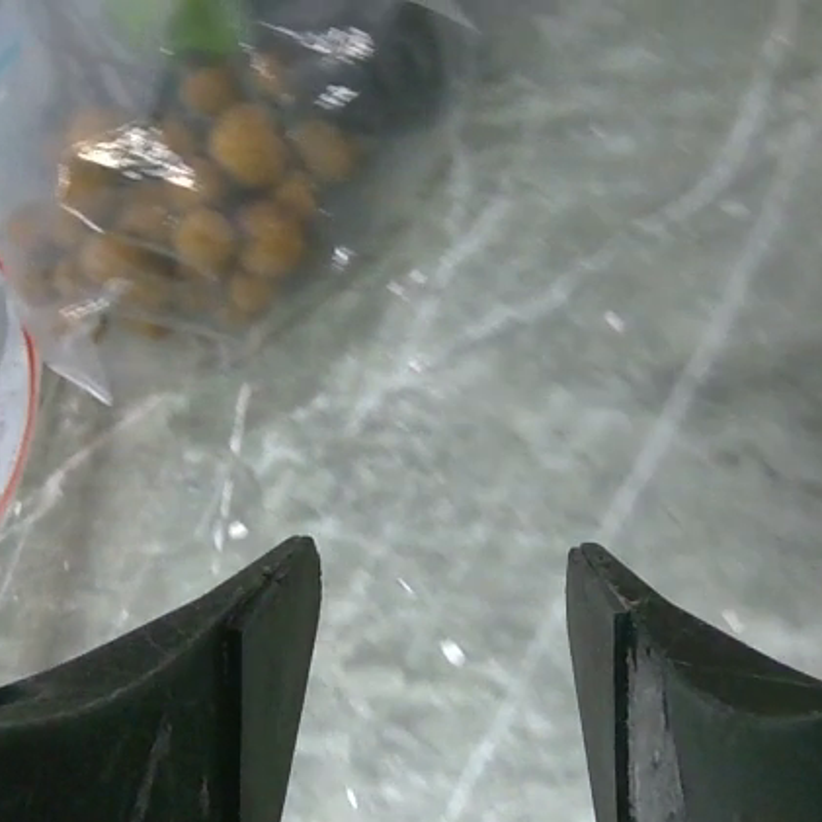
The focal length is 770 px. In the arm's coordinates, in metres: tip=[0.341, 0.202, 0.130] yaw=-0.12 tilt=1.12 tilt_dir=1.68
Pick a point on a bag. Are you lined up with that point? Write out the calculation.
Bag: pixel (168, 161)
Where the gripper would land if lowered vertically: (617, 573)
Offset right in the picture ≈ -0.144 m
Offset up in the picture ≈ 0.150 m
Picture right, in the arm's axes = (cos(yaw), sin(yaw)) = (cos(-0.12), sin(-0.12)) = (0.993, -0.120)
Picture up, in the arm's axes = (-sin(yaw), cos(yaw)) = (0.120, 0.993)
Move = offset right × picture right + offset up × picture up = -0.144 × (0.993, -0.120) + 0.150 × (0.120, 0.993) = (-0.125, 0.166) m
Target = tip + move = (0.341, 0.202) + (-0.125, 0.166) = (0.216, 0.368) m
Distance to move = √((-0.125)² + 0.166²) = 0.208 m
Lined up (within 0.02 m)? 0.208 ≥ 0.02, so no
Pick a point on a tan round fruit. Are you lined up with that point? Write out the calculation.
Tan round fruit: pixel (246, 145)
Where the gripper would land if lowered vertically: (617, 573)
Offset right in the picture ≈ -0.119 m
Offset up in the picture ≈ 0.157 m
Picture right, in the arm's axes = (cos(yaw), sin(yaw)) = (cos(-0.12), sin(-0.12)) = (0.993, -0.120)
Picture up, in the arm's axes = (-sin(yaw), cos(yaw)) = (0.120, 0.993)
Move = offset right × picture right + offset up × picture up = -0.119 × (0.993, -0.120) + 0.157 × (0.120, 0.993) = (-0.099, 0.170) m
Target = tip + move = (0.341, 0.202) + (-0.099, 0.170) = (0.242, 0.372) m
Distance to move = √((-0.099)² + 0.170²) = 0.197 m
Lined up (within 0.02 m)? 0.197 ≥ 0.02, so no
